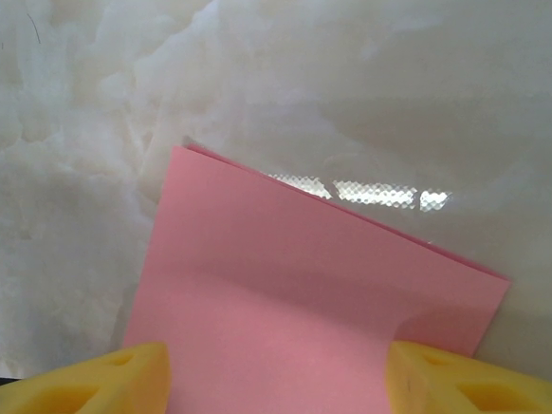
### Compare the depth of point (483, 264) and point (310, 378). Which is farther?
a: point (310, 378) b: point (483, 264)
a

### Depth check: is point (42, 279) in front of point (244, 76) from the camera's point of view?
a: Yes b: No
b

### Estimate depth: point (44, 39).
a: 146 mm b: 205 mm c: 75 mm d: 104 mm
a

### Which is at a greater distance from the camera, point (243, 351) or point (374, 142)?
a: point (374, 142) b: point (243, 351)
b

